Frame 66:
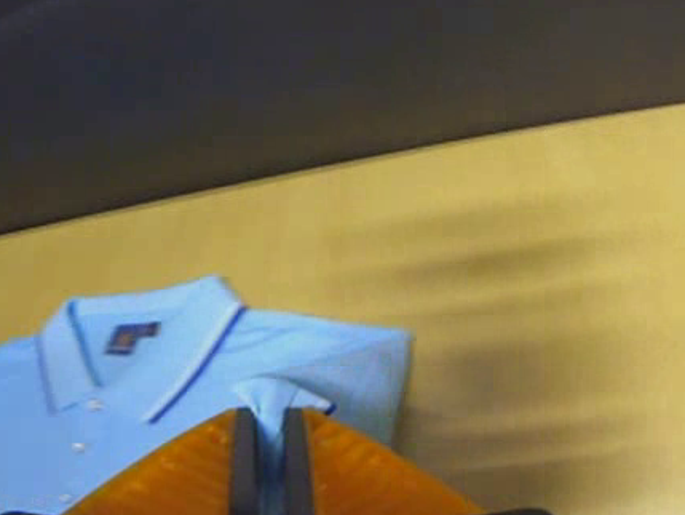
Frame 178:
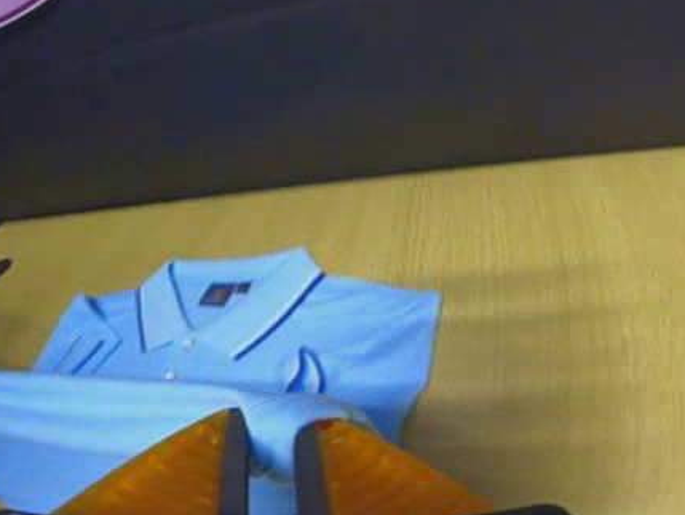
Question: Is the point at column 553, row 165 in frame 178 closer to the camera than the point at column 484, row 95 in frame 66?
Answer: No.

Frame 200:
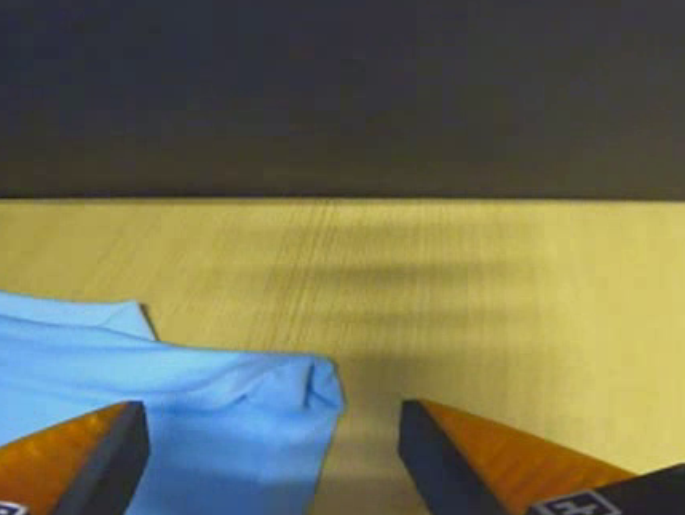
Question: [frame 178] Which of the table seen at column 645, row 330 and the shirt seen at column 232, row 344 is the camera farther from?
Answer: shirt

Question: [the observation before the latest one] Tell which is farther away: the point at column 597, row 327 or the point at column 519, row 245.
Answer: point at column 519, row 245

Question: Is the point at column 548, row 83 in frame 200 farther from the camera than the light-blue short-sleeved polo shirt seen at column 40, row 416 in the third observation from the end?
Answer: No.

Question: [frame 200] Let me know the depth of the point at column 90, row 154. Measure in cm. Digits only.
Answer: 29.7

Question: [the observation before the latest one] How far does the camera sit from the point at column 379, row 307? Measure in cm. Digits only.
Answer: 38.3

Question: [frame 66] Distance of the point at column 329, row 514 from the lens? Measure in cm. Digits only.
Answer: 9.0

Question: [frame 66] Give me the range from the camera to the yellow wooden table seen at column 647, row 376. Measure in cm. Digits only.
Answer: 20.2

